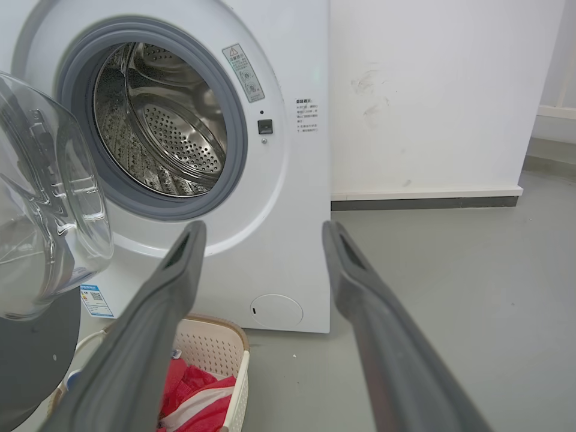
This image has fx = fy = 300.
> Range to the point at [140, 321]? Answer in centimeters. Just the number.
7.0
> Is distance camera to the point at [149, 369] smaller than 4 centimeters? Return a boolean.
False
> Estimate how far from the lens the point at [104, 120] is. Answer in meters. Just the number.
0.580
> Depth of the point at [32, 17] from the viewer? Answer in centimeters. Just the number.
39.0
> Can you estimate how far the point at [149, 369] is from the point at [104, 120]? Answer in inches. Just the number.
26.3
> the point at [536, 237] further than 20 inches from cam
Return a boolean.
True
